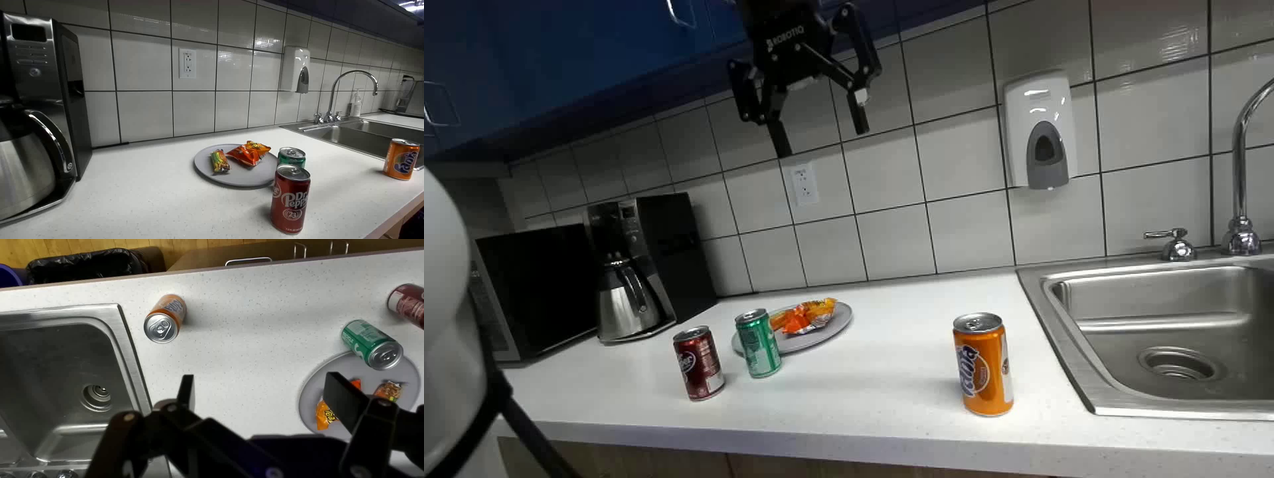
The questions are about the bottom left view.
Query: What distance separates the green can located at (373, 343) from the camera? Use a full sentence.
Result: The distance between the lens and the green can located at (373, 343) is 39.9 centimeters.
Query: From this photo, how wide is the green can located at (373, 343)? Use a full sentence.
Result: The green can located at (373, 343) is approximately 5.6 centimeters in width.
